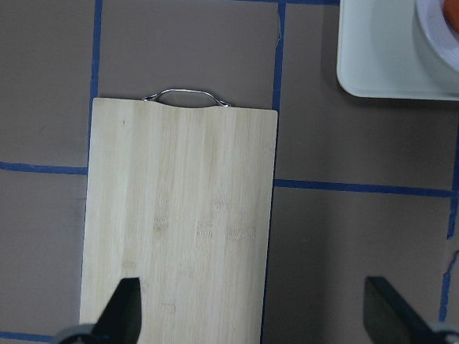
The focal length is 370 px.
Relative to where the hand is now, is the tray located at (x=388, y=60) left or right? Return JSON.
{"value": "right"}

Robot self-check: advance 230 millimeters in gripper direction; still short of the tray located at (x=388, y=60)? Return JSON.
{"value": true}

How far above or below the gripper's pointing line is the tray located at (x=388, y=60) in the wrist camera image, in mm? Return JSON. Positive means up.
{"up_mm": 145}

